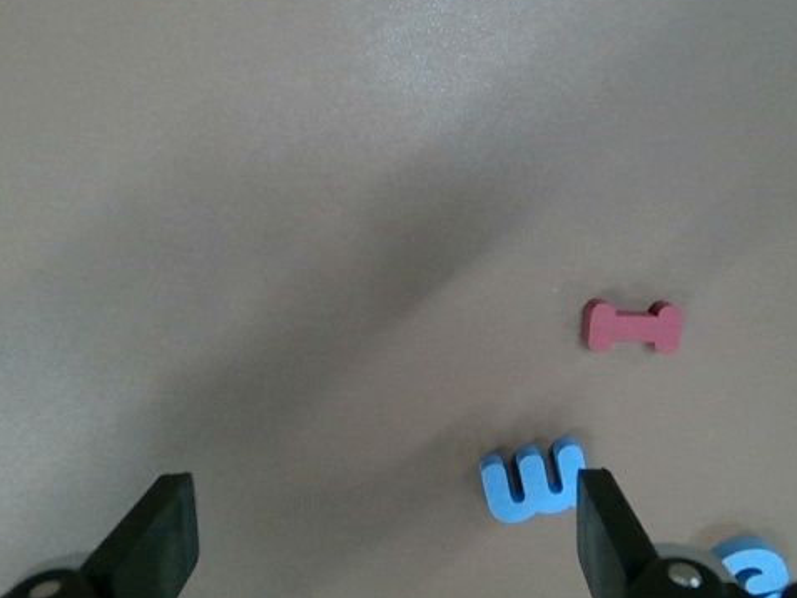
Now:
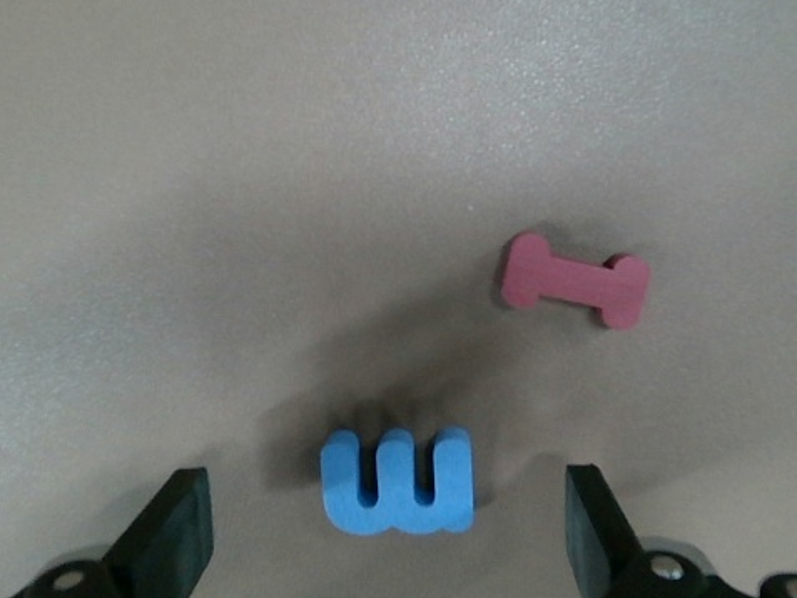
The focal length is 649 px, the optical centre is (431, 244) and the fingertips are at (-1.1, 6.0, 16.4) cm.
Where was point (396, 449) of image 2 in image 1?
[531, 459]
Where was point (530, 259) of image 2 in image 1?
[604, 321]
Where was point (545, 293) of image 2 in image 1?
[616, 340]
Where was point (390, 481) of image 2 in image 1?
[531, 482]
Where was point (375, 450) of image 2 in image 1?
[515, 462]
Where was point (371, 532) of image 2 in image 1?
[523, 518]
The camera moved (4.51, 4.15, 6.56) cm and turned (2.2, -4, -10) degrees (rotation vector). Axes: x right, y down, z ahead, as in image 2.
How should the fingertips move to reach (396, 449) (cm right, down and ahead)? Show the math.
Same point in image 1: (531, 459)
Lens distortion: small
Corrected for the turn = (531, 459) rotated by (-2.2, 4, 10) degrees = (537, 508)
Disparity in x = 537 - 396 = 141 px
Pixels from centre = 537 - 431 = 106 px
Depth = (focal length · move right - pixels from centre · move ahead) / disparity = (649 · 4.51 - 106 · 6.56) / 141 = (2926.99 - 695.36) / 141 = 2231.63 / 141 = 15.8 cm
Right of the camera = (x - centre x) · depth / focal length = (396 - 431) · 15.8 / 649 = -0.9 cm
Down from the camera = (y - centre y) · depth / focal length = (449 - 244) · 15.8 / 649 = 5.0 cm
Offset = (right, down, depth) - fingertips = (-0.9, 5.0, 15.8) - (-1.1, 6.0, 16.4) = (0.2, -1.0, -0.6) cm
If I closed now, would that point be between the fingertips? yes
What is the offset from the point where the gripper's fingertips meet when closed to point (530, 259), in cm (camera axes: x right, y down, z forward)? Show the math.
Same point in image 1: (604, 321)
Lens distortion: small
Corrected for the turn = (604, 321) rotated by (-2.2, 4, 10) degrees = (636, 382)
Disparity in y = 382 - 259 = 123 px
Pixels from centre = 382 - 244 = 138 px
Depth = (focal length · move down - pixels from centre · move ahead) / disparity = (649 · 4.15 - 138 · 6.56) / 123 = (2693.35 - 905.28) / 123 = 1788.07 / 123 = 14.5 cm
Right of the camera = (x - centre x) · depth / focal length = (530 - 431) · 14.5 / 649 = 2.2 cm
Down from the camera = (y - centre y) · depth / focal length = (259 - 244) · 14.5 / 649 = 0.3 cm
Offset = (right, down, depth) - fingertips = (2.2, 0.3, 14.5) - (-1.1, 6.0, 16.4) = (3.3, -5.7, -1.9) cm
If I closed now, would that point be between the fingertips? no
